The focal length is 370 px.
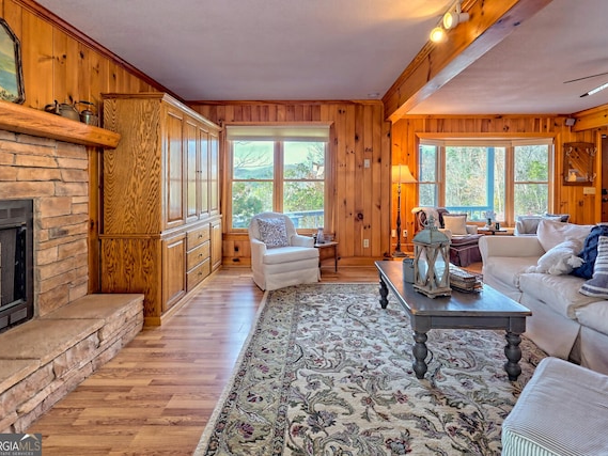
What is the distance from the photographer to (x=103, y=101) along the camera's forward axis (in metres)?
3.34

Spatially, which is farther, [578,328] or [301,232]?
[301,232]

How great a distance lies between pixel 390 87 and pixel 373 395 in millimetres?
3891

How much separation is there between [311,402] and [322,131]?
13.9 ft

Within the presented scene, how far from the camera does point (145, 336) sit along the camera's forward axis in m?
2.97

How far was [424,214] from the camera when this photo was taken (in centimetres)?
578

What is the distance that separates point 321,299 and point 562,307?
6.91 ft

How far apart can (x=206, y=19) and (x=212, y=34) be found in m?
0.27

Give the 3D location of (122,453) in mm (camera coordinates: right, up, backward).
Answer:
(-780, -970, -1620)

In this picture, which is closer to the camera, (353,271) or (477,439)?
(477,439)

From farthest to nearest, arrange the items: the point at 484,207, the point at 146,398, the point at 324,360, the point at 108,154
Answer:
the point at 484,207
the point at 108,154
the point at 324,360
the point at 146,398

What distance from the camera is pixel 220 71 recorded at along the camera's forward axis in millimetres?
4096

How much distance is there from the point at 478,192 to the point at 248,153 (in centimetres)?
415

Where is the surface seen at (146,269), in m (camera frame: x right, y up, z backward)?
(-1.34, -0.36, -3.22)

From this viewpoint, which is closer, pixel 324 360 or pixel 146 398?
pixel 146 398

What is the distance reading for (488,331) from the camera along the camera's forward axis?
291 cm

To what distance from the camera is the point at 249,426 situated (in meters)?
1.77

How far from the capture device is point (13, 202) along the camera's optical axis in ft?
7.79

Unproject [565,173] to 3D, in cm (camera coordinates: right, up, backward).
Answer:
(458, 95, -634)

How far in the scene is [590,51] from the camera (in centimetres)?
348

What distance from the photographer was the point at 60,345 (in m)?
2.06

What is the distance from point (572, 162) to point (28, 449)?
25.6 ft

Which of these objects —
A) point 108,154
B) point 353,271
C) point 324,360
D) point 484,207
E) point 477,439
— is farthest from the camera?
point 484,207
